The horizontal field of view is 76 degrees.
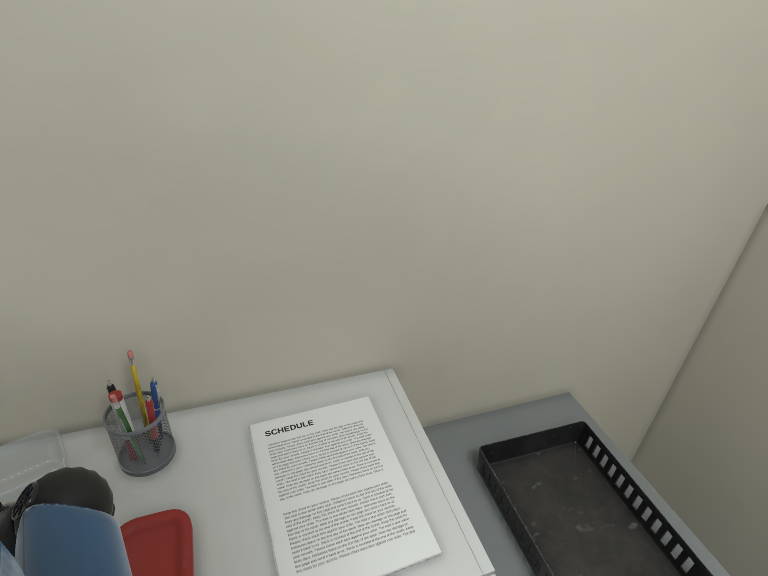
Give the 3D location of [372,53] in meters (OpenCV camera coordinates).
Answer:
(-0.015, -0.300, 0.628)

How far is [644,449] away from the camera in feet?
4.915

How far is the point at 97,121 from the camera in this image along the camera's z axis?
57.0cm

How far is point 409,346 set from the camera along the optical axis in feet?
3.096

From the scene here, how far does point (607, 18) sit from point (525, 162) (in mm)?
225

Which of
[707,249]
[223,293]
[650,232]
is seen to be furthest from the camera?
[707,249]

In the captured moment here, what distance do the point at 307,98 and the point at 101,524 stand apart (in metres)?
0.512

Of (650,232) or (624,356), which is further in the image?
(624,356)

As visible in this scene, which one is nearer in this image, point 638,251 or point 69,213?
point 69,213

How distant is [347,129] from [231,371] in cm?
44.6

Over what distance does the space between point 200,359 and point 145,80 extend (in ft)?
1.402

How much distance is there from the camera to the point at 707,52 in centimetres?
79.8

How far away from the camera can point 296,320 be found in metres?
0.821

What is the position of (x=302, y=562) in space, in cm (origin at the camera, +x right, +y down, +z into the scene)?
(-10.6, 35.6, 63.7)

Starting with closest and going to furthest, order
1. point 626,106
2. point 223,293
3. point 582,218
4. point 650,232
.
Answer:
point 223,293, point 626,106, point 582,218, point 650,232

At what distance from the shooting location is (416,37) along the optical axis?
0.635 m

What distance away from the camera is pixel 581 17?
27.34 inches

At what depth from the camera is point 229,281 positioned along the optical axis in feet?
2.427

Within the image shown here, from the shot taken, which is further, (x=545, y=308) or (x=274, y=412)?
(x=545, y=308)

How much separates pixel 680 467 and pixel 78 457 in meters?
1.467

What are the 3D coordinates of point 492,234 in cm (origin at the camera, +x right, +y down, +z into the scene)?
(19.0, -9.4, 85.9)

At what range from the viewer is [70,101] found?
550 mm

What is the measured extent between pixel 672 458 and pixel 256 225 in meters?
1.355
